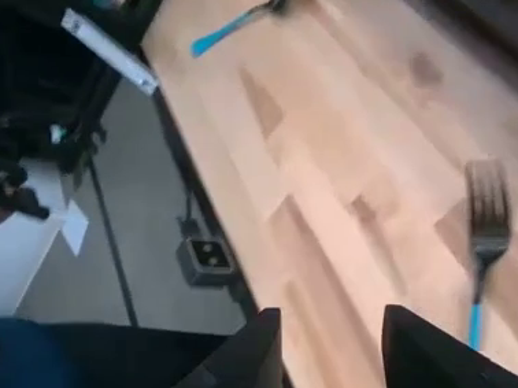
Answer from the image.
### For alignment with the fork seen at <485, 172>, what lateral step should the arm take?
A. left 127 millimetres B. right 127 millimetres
B

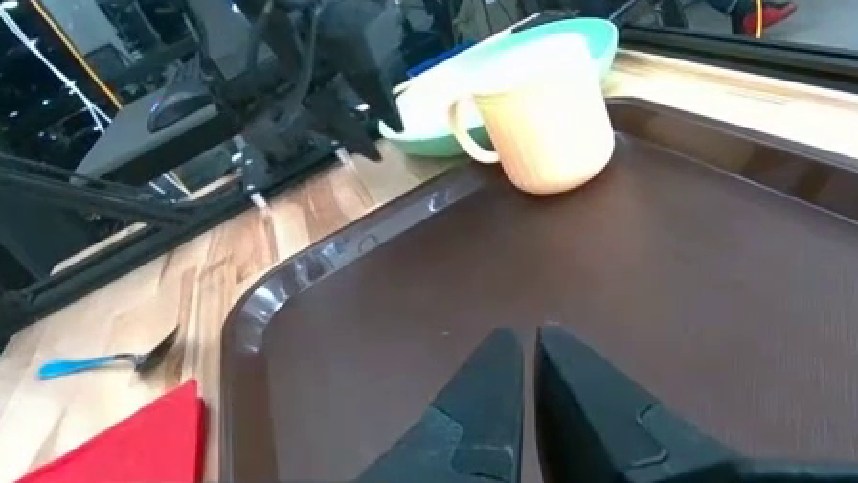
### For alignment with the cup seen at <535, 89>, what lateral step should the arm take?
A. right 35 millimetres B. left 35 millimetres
A

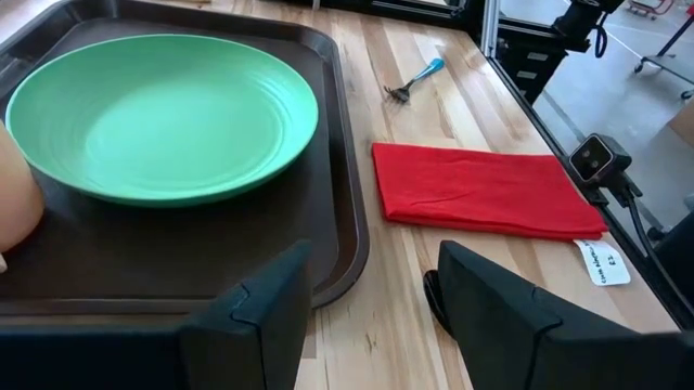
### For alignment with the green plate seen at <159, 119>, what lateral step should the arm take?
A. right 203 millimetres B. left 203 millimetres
B

